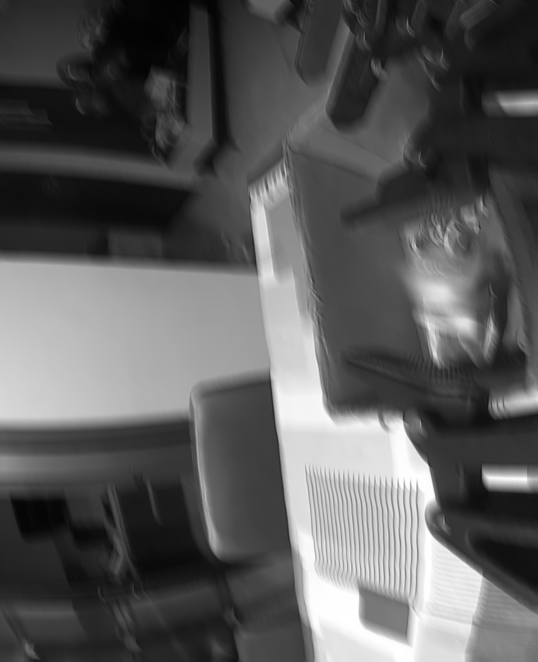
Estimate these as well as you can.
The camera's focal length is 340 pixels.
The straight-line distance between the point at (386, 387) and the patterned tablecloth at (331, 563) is 50.3 cm.
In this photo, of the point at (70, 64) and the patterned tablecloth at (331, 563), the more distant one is the point at (70, 64).
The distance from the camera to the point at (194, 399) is 59.7 cm.
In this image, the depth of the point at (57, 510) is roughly 259.8 cm.
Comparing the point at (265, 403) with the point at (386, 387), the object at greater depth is the point at (265, 403).
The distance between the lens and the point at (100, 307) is 113.2 cm.
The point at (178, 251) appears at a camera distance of 305.4 cm.
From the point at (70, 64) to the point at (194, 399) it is 273.9 cm.
